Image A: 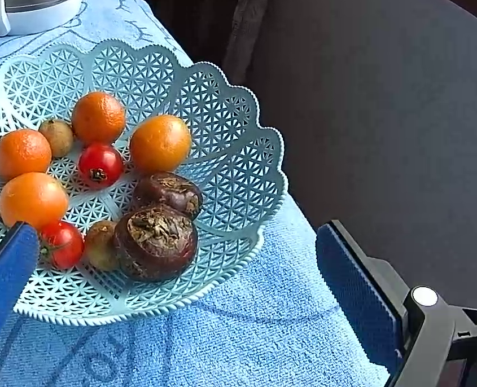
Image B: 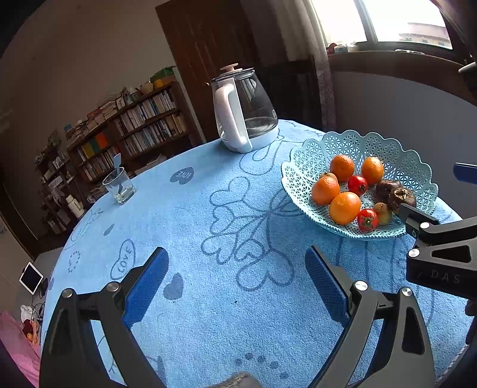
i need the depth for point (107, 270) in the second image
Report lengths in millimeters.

240 millimetres

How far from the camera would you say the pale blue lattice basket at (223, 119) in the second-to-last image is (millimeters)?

237 millimetres

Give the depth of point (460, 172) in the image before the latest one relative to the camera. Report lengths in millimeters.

514 millimetres

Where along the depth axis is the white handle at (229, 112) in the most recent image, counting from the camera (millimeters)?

315 millimetres

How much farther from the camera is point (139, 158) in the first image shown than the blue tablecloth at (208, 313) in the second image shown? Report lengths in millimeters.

51 millimetres

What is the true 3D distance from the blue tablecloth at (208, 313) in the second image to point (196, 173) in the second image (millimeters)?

307 millimetres

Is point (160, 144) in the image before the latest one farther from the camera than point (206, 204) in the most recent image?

No

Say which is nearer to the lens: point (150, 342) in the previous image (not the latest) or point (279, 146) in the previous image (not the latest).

Point (150, 342) in the previous image (not the latest)

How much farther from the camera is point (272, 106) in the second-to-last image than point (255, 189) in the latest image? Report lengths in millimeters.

805 millimetres

